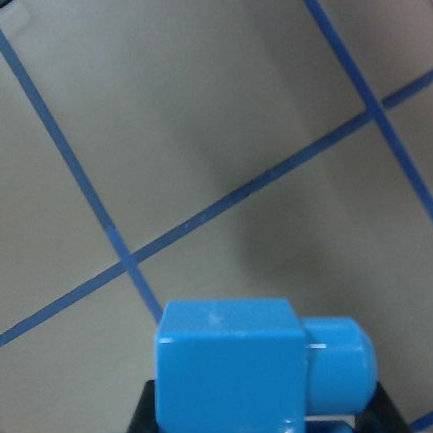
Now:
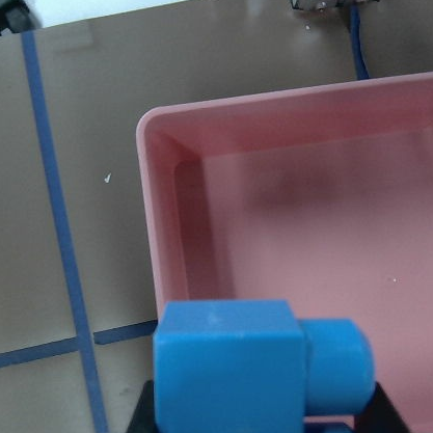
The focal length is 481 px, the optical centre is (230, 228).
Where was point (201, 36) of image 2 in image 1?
out of view
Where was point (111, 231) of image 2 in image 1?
[362, 15]
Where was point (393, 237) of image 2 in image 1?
out of view
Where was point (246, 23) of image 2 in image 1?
out of view
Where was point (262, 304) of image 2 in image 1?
moved
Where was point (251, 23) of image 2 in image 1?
out of view
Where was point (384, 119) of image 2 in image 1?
out of view
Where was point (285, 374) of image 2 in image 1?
moved
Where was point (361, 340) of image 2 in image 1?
moved
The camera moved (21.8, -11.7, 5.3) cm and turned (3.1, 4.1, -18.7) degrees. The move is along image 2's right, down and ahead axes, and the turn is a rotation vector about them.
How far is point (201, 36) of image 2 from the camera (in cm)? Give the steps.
Same point in image 1: out of view, so can't triangulate
Depth by eye ≈ 37.2 cm
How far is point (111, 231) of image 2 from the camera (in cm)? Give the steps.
Same point in image 1: (362, 15)
Lens distortion: small
With the camera's turn undone = (362, 15) rotated by (-3.1, -4.1, 18.7) degrees = (378, 95)
Disparity in x = 378 − 111 = 267 px
Pixels from centre = 378 − 230 = 148 px
Depth = (focal length × move right − pixels from centre × move ahead) / disparity = (481 × 21.8 − 148 × 5.3) / 267 = (10485.8 − 784.4) / 267 = 9701.4 / 267 = 36.3 cm
